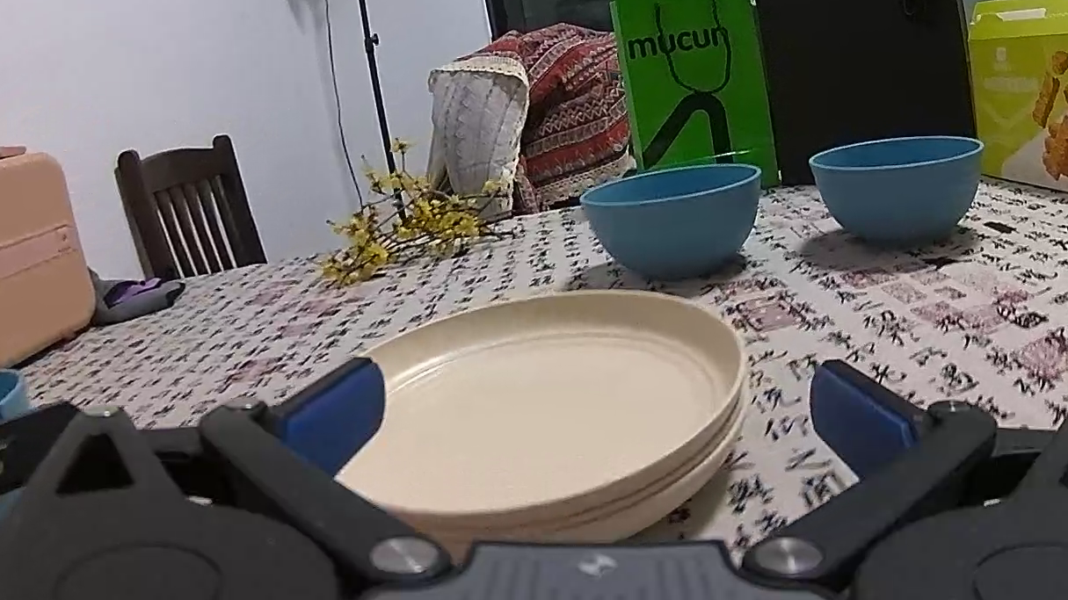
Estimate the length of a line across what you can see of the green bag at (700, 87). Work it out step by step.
True size: about 18.3 cm
Edges: (626, 98), (764, 79)
Size in the image = sqrt((764 - 626)^2 + (98 - 79)^2) = 139 px
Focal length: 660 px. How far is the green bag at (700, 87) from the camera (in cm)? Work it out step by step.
Depth = focal length * true size / size in the image = 660 * 18.3 / 139 = 86.9 cm
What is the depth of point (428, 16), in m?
2.125
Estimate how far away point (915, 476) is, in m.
0.070
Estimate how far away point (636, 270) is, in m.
0.540
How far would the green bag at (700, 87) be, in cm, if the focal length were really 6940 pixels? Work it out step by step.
Depth = focal length * true size / size in the image = 6940 * 18.3 / 139 = 913.7 cm
